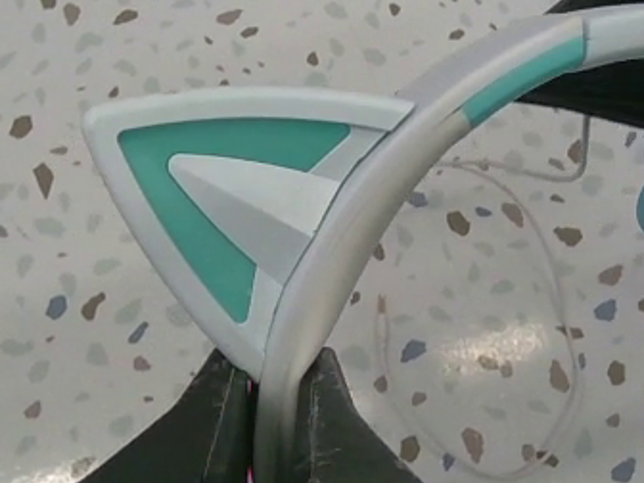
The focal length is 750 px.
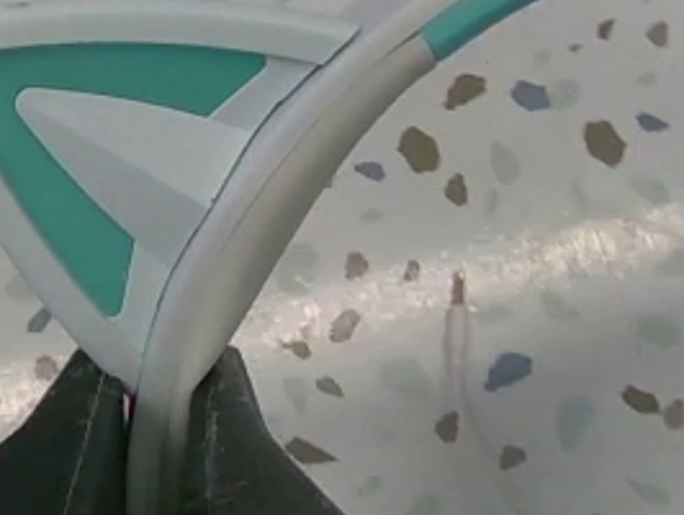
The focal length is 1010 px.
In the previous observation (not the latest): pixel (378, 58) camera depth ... 56.2 cm
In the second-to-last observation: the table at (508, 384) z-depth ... 47.1 cm
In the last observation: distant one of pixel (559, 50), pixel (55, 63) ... Pixel (559, 50)
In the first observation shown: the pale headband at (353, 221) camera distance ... 11.7 cm
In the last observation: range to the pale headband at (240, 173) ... 11.6 cm
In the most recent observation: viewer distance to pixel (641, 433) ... 37.7 cm
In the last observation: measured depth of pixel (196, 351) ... 12.0 cm
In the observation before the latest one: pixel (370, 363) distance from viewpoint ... 46.8 cm
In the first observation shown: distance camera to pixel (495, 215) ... 51.8 cm
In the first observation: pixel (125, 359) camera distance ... 45.5 cm
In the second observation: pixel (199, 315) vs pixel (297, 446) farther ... Pixel (297, 446)
